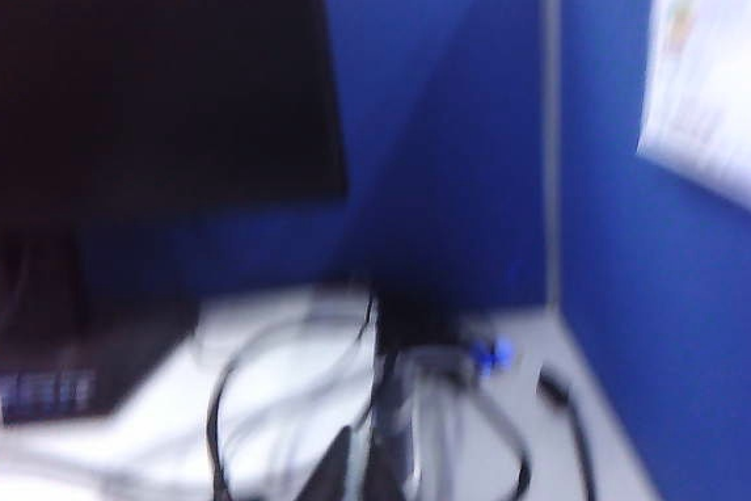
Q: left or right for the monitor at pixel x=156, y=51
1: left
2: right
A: 1
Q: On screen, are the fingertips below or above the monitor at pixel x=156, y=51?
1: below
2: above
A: 1
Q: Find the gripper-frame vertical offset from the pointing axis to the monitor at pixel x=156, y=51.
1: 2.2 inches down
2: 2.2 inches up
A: 1
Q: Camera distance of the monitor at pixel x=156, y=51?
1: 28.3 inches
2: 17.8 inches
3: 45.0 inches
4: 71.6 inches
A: 2
